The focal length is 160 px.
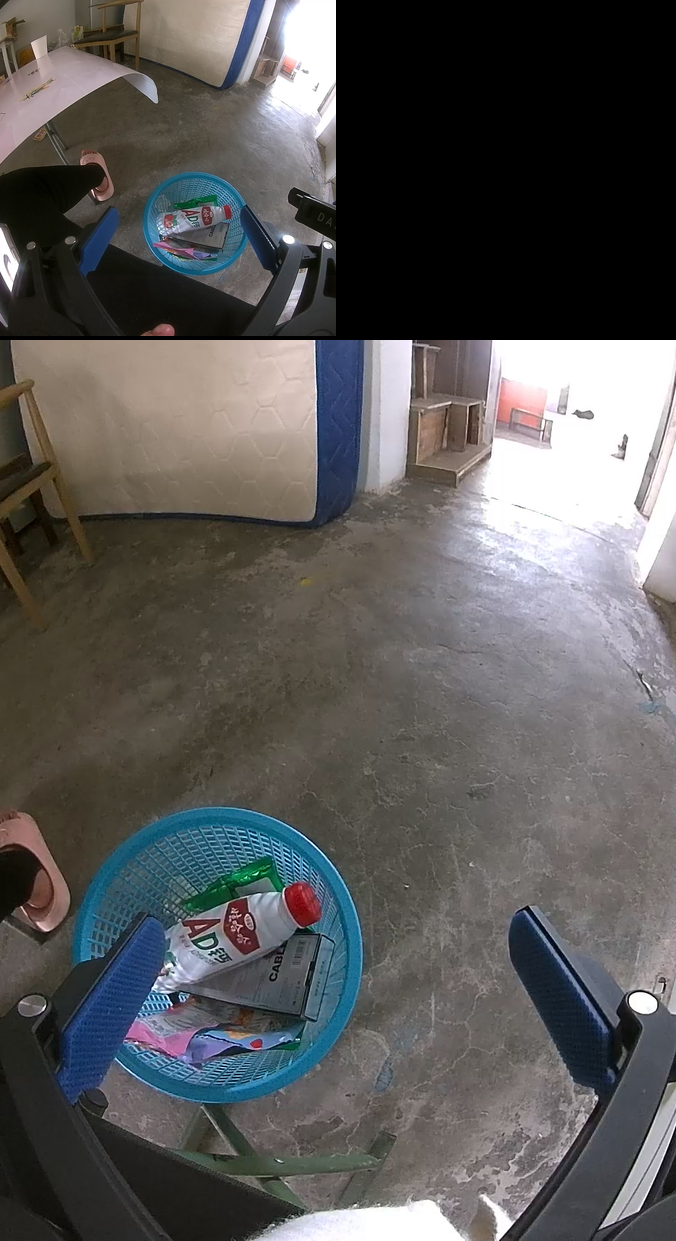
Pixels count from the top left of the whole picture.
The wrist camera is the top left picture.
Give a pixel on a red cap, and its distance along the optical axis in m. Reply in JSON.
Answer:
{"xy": [228, 211], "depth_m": 0.371}

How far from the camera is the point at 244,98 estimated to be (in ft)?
3.486

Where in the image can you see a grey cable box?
[209,236]

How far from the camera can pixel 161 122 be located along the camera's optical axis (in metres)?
0.814

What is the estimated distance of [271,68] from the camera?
4.212ft

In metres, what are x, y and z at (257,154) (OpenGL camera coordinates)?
(0.464, 0.067, -0.735)

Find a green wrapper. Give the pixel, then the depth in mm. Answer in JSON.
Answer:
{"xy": [197, 202], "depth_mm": 442}

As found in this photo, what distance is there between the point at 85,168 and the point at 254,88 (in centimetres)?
153.8

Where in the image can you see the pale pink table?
(50, 85)

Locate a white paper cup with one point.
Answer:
(40, 48)

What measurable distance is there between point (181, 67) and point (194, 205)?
3.956ft

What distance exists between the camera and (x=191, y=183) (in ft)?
1.369

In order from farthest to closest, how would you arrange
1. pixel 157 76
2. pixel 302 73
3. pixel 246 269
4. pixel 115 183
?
pixel 302 73
pixel 157 76
pixel 115 183
pixel 246 269

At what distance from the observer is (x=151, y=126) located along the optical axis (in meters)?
0.795

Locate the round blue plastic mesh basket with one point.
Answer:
(233, 191)

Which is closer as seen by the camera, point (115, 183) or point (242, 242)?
point (242, 242)

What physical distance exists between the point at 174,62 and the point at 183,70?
12.2 cm

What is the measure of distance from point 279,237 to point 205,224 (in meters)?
0.323

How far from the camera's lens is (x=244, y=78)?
1208mm

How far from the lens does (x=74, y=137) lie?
73.2 cm

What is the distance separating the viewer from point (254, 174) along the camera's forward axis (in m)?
0.661

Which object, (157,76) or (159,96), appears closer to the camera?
(159,96)

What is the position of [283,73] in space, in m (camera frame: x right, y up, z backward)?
(2.175, 1.818, -2.036)
